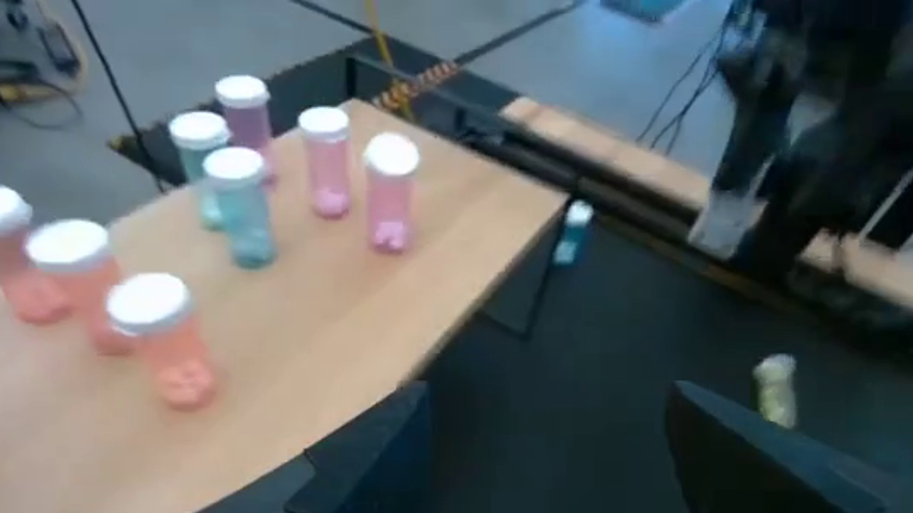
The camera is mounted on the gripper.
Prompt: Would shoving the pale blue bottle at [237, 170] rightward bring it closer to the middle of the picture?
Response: yes

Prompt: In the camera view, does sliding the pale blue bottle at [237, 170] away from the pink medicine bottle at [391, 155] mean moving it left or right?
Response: left

